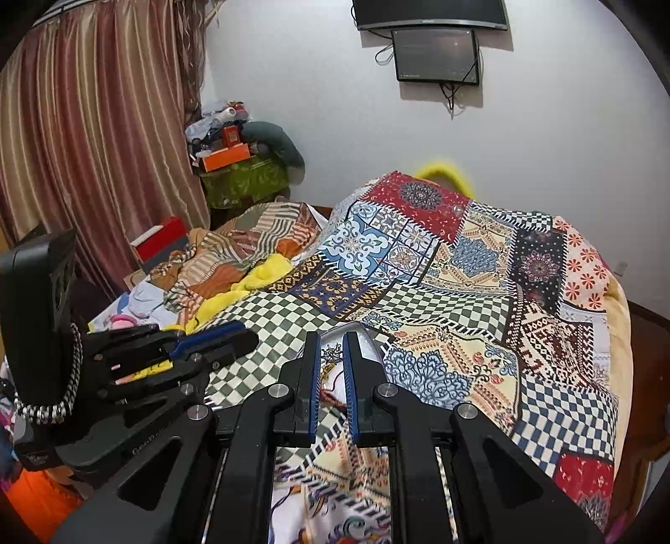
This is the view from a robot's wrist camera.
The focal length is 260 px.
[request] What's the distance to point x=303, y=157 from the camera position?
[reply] Roughly 158.5 cm.
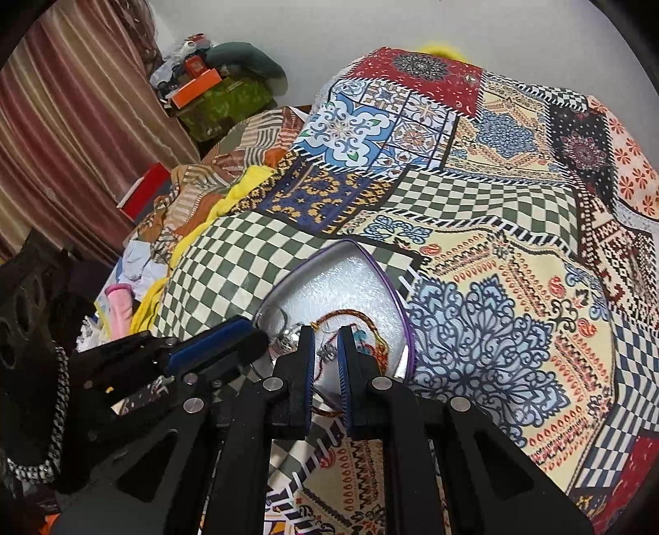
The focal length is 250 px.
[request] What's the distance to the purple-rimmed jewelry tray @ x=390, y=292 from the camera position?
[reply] Roughly 14.2 cm.
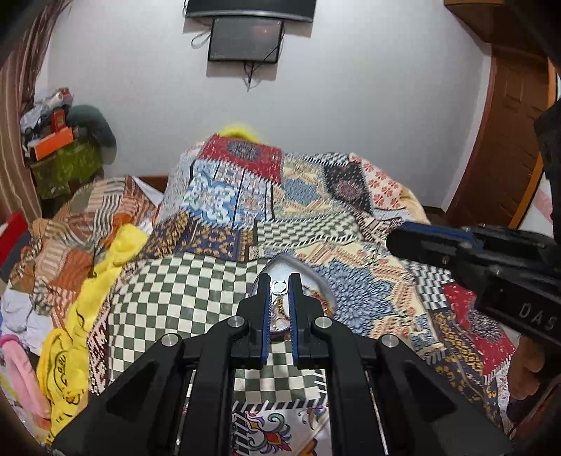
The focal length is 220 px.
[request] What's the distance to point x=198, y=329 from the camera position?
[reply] Roughly 19.9 cm.
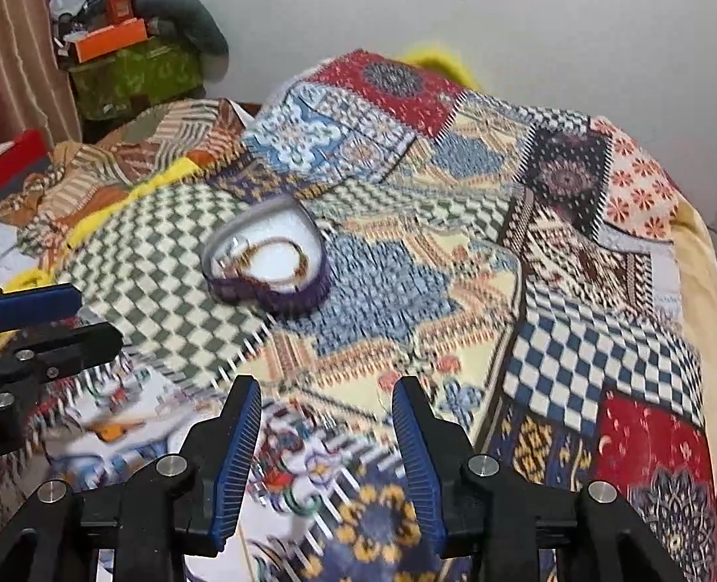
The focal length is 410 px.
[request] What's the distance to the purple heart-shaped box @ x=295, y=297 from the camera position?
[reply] Roughly 29.4 cm.
